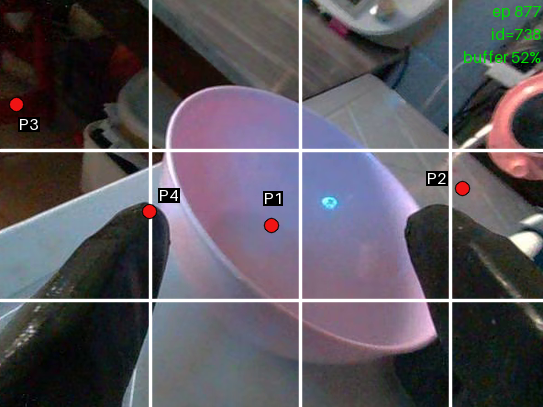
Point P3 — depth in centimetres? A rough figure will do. 94 centimeters
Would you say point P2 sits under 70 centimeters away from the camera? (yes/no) yes
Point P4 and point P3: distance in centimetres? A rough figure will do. 109 centimeters
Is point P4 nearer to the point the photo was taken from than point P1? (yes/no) yes
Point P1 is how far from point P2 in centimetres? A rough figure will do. 34 centimeters
